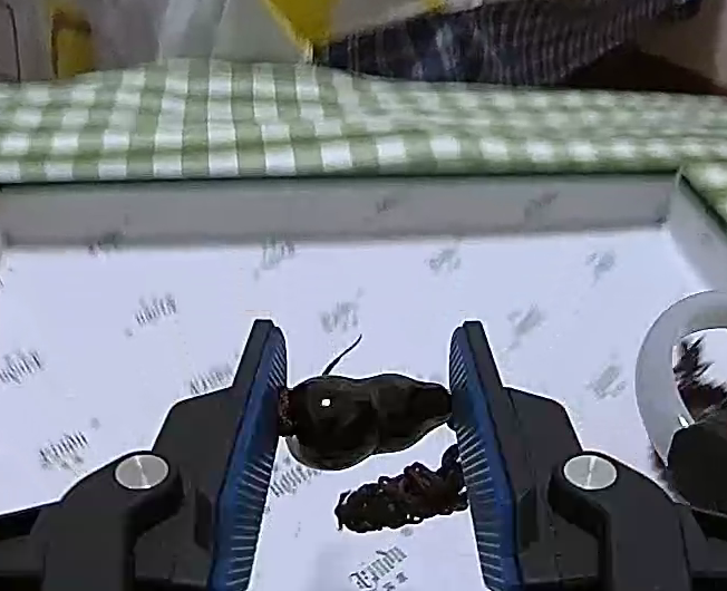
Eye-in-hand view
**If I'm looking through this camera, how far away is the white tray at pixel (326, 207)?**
29.9cm from the camera.

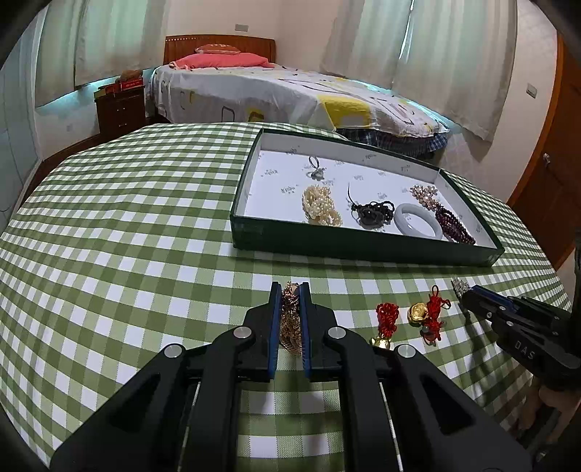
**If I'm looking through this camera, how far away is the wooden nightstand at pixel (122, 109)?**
125.0cm from the camera.

